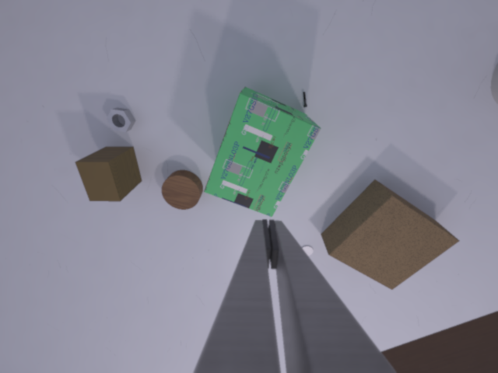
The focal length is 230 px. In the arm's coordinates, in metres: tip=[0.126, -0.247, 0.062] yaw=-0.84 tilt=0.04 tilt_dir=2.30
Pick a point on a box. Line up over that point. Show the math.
Box: pixel (261, 152)
Spot straight below the gripper: (263, 147)
Gap right in the image ≈ -0.002 m
Gap up in the image ≈ -0.005 m
Image right, in the arm's axes = (cos(yaw), sin(yaw)) = (cos(-0.84), sin(-0.84)) = (0.667, -0.745)
Image up, in the arm's axes = (-sin(yaw), cos(yaw)) = (0.745, 0.667)
Move = gap right × image right + gap up × image up = -0.002 × (0.667, -0.745) + (-0.005) × (0.745, 0.667) = (-0.005, -0.002) m
Goal = tip + move = (0.126, -0.247) + (-0.005, -0.002) = (0.121, -0.249) m
Length of the move = √((-0.005)² + (-0.002)²) = 0.005 m
Already lined up (within 0.02 m)? 0.005 < 0.02, so yes
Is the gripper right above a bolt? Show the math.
Bolt: pixel (304, 99)
Spot straight below the gripper: (263, 147)
Gap right in the image ≈ 0.048 m
Gap up in the image ≈ 0.035 m
Image right, in the arm's axes = (cos(yaw), sin(yaw)) = (cos(-0.84), sin(-0.84)) = (0.667, -0.745)
Image up, in the arm's axes = (-sin(yaw), cos(yaw)) = (0.745, 0.667)
Move = gap right × image right + gap up × image up = 0.048 × (0.667, -0.745) + 0.035 × (0.745, 0.667) = (0.058, -0.012) m
Goal = tip + move = (0.126, -0.247) + (0.058, -0.012) = (0.184, -0.259) m
Length of the move = √(0.058² + (-0.012)²) = 0.059 m
Lined up (within 0.02 m)? 0.059 ≥ 0.02, so no
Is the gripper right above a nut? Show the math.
Nut: pixel (117, 123)
Spot straight below the gripper: (263, 147)
Gap right in the image ≈ -0.183 m
Gap up in the image ≈ 0.001 m
Image right, in the arm's axes = (cos(yaw), sin(yaw)) = (cos(-0.84), sin(-0.84)) = (0.667, -0.745)
Image up, in the arm's axes = (-sin(yaw), cos(yaw)) = (0.745, 0.667)
Move = gap right × image right + gap up × image up = -0.183 × (0.667, -0.745) + 0.001 × (0.745, 0.667) = (-0.121, 0.137) m
Goal = tip + move = (0.126, -0.247) + (-0.121, 0.137) = (0.005, -0.110) m
Length of the move = √((-0.121)² + 0.137²) = 0.183 m
Lined up (within 0.02 m)? 0.183 ≥ 0.02, so no
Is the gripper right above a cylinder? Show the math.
Cylinder: pixel (182, 189)
Spot straight below the gripper: (263, 147)
Gap right in the image ≈ -0.105 m
Gap up in the image ≈ -0.083 m
Image right, in the arm's axes = (cos(yaw), sin(yaw)) = (cos(-0.84), sin(-0.84)) = (0.667, -0.745)
Image up, in the arm's axes = (-sin(yaw), cos(yaw)) = (0.745, 0.667)
Move = gap right × image right + gap up × image up = -0.105 × (0.667, -0.745) + (-0.083) × (0.745, 0.667) = (-0.132, 0.023) m
Goal = tip + move = (0.126, -0.247) + (-0.132, 0.023) = (-0.006, -0.224) m
Length of the move = √((-0.132)² + 0.023²) = 0.134 m
Lined up (within 0.02 m)? 0.134 ≥ 0.02, so no
